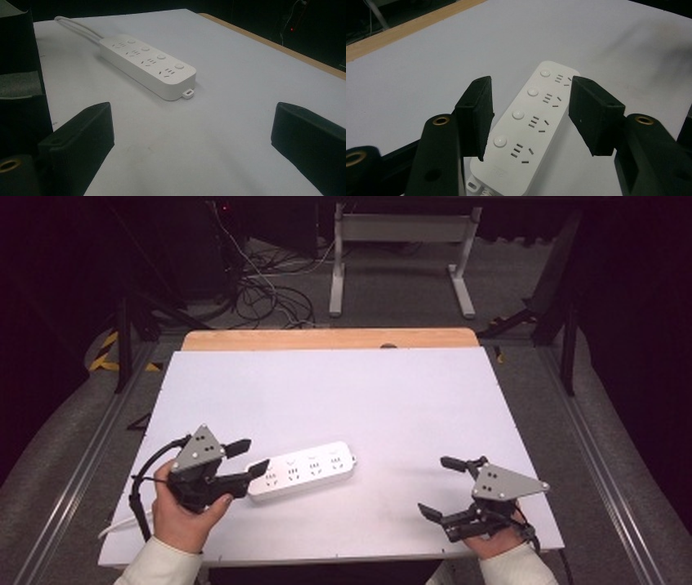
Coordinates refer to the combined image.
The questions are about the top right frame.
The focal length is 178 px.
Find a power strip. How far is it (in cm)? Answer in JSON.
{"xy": [529, 130], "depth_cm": 21.8}
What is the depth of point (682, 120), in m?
0.257
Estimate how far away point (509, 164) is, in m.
0.194
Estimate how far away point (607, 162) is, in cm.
22.2
